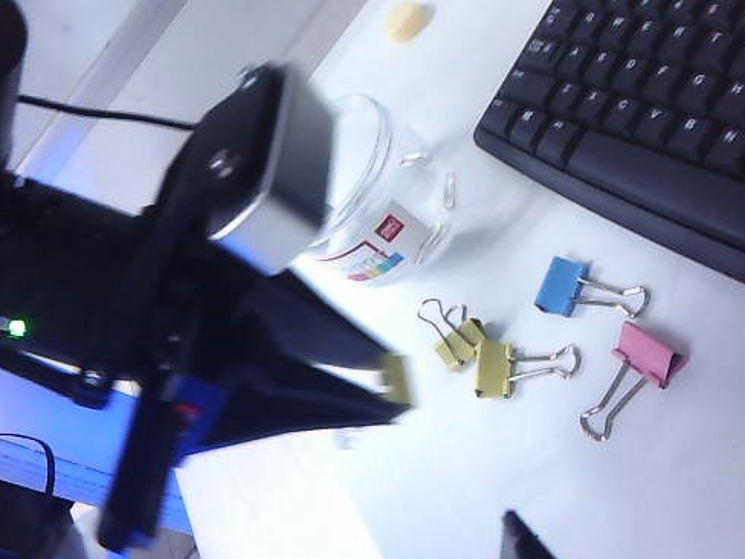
Q: left or right for the blue clip near (557, 297)
Reply in plain English.
A: The answer is right.
Q: Which way to the pink clip near (638, 350) from the tool tip, left or right? Reply in plain English.
A: Hmm, right.
Q: Moving forward 50 cm along where it's aimed, does the hand stay short of the blue clip near (557, 297)?
A: no
Q: how far forward must the claw go to be level with the pink clip near (638, 350)
(Unit: cm) Reply in plain English.
A: 15.9 cm forward.
